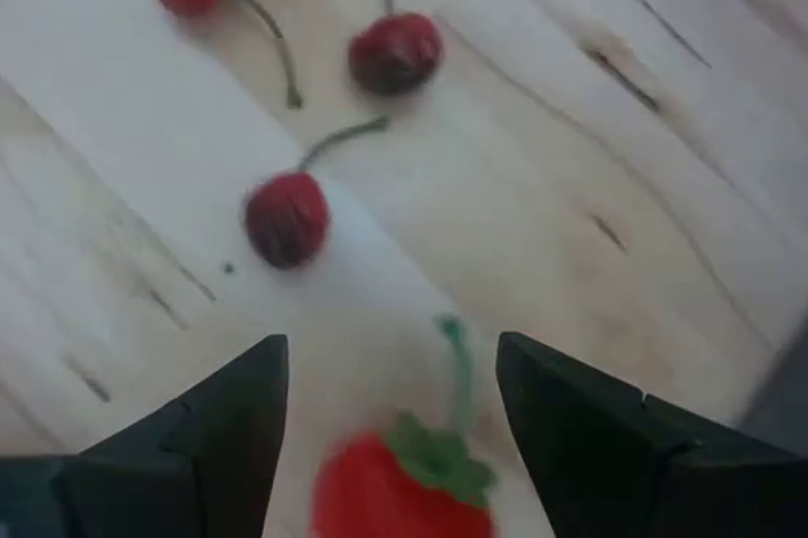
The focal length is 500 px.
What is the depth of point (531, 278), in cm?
13.5
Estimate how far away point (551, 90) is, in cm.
13.9
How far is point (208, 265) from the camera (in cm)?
13.0
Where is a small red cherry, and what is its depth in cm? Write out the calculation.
Location: (398, 49)
Opposite edges: (356, 82), (436, 28)
Apparent span = sqrt((436 - 356)^2 + (82 - 28)^2) = 97 px
Actual span: about 2.4 cm
Distance = focal length * actual span / apparent span = 500 * 2.4 / 97 = 12.4 cm
